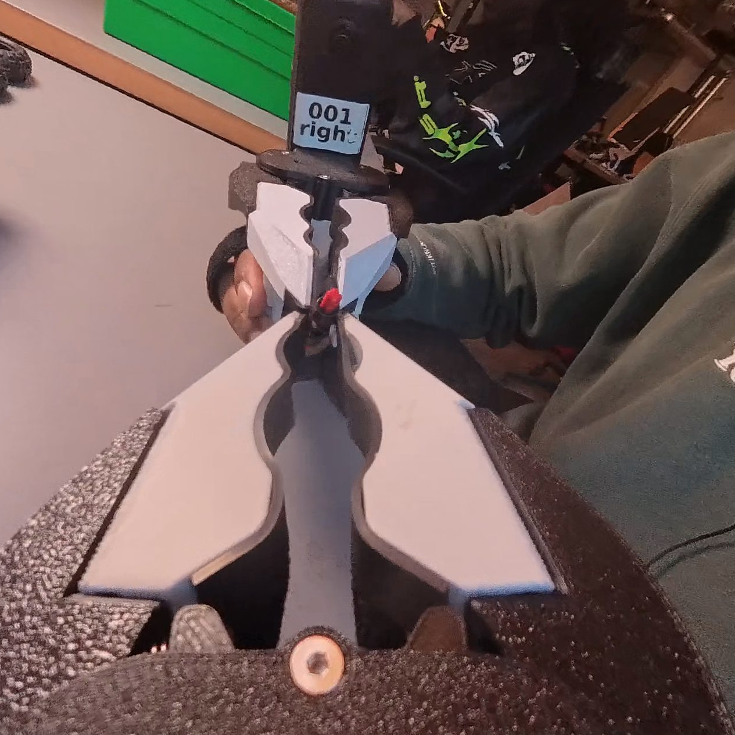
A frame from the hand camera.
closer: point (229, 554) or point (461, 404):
point (229, 554)
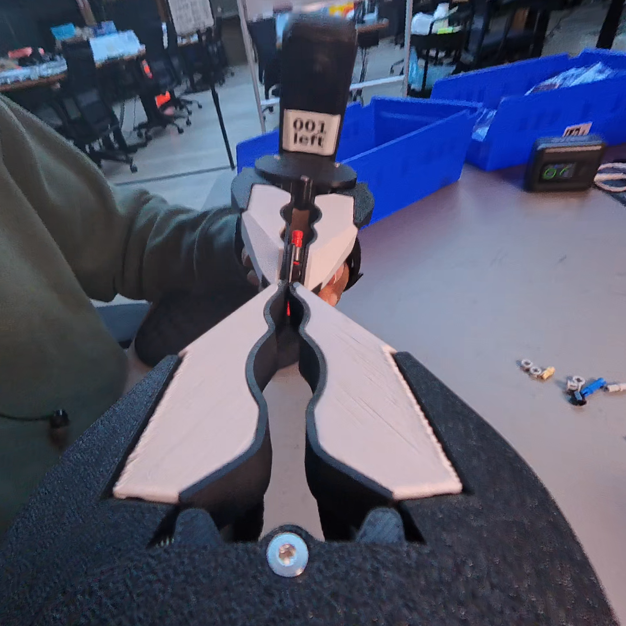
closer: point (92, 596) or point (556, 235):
point (92, 596)
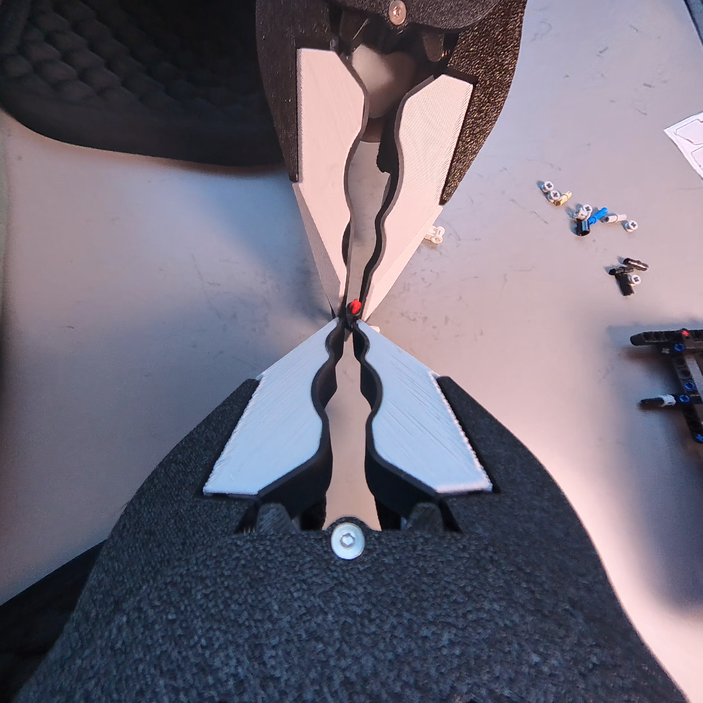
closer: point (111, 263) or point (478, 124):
point (478, 124)
